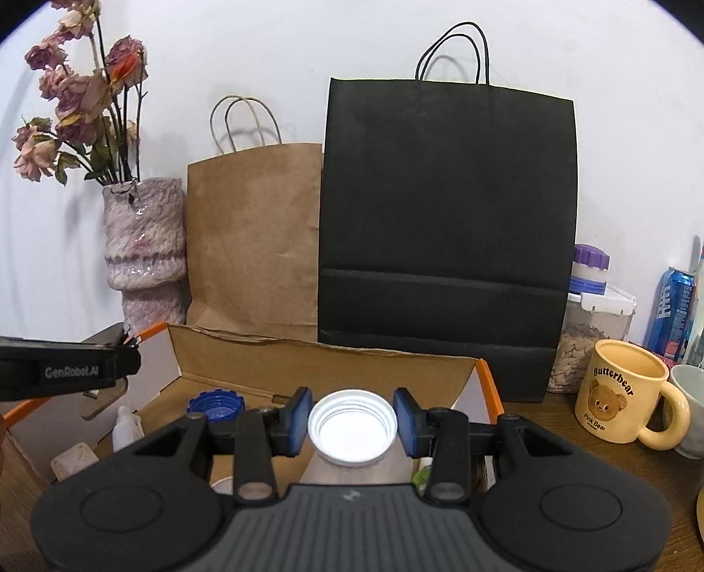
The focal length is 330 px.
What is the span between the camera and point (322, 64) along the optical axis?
0.347m

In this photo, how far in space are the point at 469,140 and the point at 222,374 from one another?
0.346 meters

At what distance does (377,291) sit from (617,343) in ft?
0.932

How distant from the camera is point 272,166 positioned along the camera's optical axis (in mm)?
352

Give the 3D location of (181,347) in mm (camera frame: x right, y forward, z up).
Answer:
(-196, 333, -34)

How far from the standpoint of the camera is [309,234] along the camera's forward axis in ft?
1.206

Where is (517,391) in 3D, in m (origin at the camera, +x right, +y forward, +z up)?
(0.178, 0.318, -0.080)

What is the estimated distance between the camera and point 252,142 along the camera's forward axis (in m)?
0.401

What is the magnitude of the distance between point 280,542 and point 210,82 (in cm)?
56.2

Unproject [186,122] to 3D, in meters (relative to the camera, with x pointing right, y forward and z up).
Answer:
(-0.266, 0.402, 0.310)

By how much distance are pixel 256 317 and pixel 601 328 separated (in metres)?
0.408

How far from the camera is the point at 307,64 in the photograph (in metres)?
0.349

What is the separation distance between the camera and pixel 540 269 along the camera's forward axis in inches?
10.95

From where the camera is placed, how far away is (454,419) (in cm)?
9.0

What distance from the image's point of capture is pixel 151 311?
15.79 inches

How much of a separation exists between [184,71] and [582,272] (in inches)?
25.25

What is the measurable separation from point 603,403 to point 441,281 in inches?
8.23

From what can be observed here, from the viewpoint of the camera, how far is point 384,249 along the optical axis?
0.307 metres

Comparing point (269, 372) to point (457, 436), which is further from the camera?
point (269, 372)

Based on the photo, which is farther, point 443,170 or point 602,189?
point 602,189

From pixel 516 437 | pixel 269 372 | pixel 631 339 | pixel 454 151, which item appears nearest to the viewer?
pixel 516 437

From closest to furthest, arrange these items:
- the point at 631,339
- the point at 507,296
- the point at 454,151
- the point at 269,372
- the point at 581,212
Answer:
the point at 454,151
the point at 507,296
the point at 269,372
the point at 581,212
the point at 631,339
